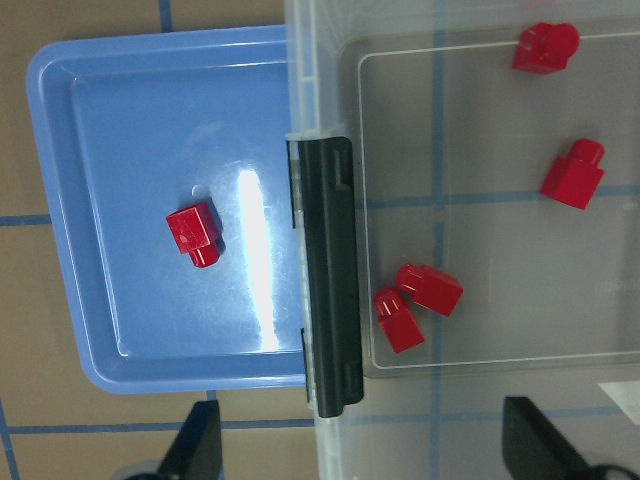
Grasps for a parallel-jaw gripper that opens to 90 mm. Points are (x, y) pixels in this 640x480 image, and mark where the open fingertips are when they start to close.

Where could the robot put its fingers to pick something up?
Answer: [[171, 239], [228, 227]]

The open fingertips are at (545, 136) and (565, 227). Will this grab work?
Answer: Yes

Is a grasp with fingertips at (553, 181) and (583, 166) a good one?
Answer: No

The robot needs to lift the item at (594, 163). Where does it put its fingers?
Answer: [[530, 195], [606, 151]]

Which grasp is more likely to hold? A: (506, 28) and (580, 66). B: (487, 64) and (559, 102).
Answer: A

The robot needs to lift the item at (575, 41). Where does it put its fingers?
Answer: [[513, 22], [571, 75]]

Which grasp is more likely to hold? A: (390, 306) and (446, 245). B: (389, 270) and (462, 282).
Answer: B

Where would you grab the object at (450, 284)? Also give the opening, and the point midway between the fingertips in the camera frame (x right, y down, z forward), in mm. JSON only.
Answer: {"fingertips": [[386, 259], [460, 302]], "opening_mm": 84, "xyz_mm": [96, 37, 441]}

